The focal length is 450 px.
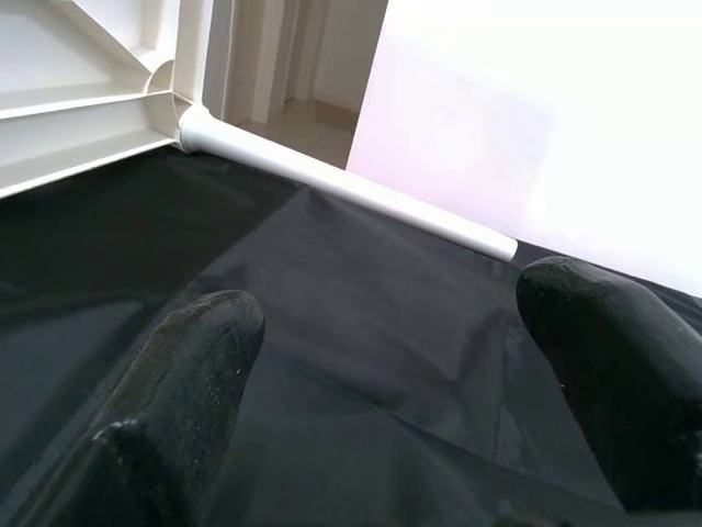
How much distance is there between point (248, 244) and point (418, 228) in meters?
0.202

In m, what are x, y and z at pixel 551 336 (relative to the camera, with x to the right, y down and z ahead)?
(0.041, 0.017, 0.089)

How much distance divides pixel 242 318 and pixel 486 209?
510 millimetres

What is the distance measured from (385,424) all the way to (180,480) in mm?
218

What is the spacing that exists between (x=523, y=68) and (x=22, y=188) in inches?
19.30

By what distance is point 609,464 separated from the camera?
72 millimetres

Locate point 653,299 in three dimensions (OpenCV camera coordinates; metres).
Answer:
(0.052, 0.008, 0.074)

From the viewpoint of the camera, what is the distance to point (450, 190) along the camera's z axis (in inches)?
21.75

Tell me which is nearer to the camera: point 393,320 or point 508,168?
point 393,320

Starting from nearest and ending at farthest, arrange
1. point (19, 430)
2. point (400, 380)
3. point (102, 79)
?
point (19, 430) < point (400, 380) < point (102, 79)

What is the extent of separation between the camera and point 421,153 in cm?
54.0

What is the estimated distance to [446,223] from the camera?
19.83 inches

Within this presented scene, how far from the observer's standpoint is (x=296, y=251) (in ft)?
1.355

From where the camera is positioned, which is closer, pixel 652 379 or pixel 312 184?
pixel 652 379

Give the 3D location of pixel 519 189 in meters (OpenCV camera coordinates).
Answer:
(0.208, -0.080, 0.540)

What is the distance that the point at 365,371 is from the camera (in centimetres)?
29.9

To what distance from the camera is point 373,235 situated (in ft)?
1.598

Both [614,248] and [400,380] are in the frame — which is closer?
[400,380]

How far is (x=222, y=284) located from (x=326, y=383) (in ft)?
0.390

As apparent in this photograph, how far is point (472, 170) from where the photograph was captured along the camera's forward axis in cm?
53.9

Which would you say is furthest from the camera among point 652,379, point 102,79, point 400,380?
point 102,79

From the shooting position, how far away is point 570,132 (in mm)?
499

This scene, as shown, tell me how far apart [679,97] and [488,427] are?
1.359 ft
